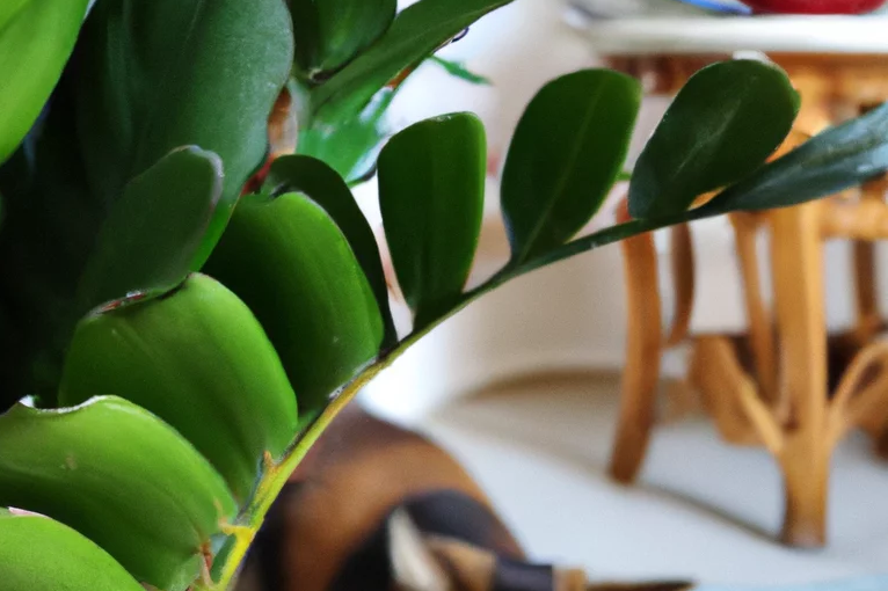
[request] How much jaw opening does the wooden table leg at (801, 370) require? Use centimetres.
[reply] approximately 4.1 cm
